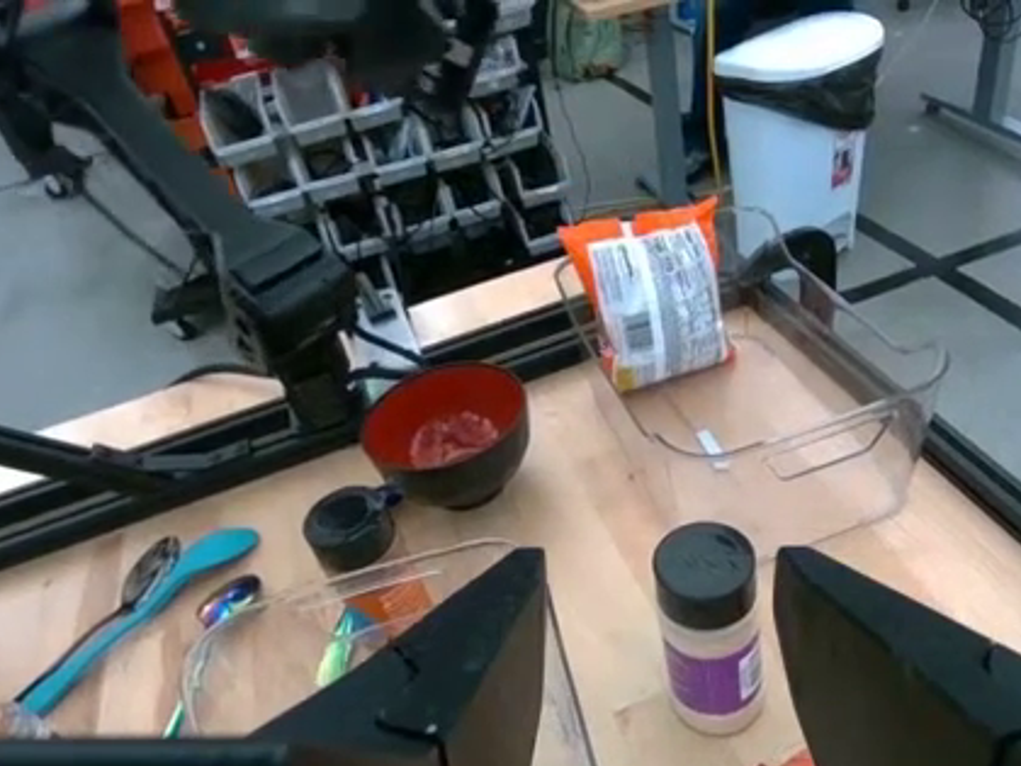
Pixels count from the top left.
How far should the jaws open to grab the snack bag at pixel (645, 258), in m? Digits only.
0.093

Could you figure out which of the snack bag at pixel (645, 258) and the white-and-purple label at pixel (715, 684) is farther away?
snack bag

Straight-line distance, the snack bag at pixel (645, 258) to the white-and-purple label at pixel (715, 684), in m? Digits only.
0.308

